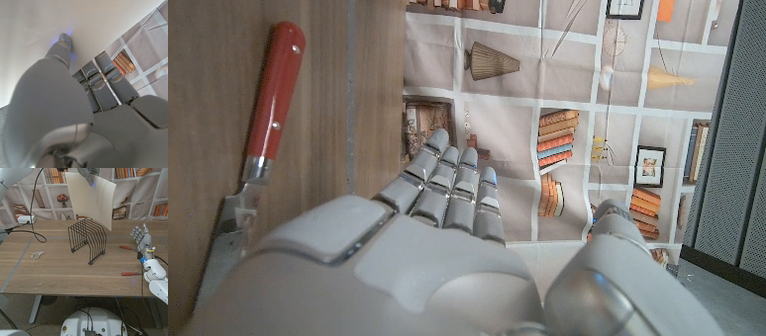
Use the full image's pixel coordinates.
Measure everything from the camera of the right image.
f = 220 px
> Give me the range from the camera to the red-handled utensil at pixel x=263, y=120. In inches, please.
5.7 inches.
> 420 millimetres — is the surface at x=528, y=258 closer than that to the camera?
no
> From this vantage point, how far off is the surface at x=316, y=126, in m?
I'd say 0.208 metres.
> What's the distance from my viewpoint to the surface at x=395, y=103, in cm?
About 46.4 centimetres.
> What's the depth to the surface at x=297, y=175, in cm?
Looks like 18.6 centimetres.
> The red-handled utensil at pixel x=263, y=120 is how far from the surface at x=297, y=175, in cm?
My estimate is 5.5 centimetres.
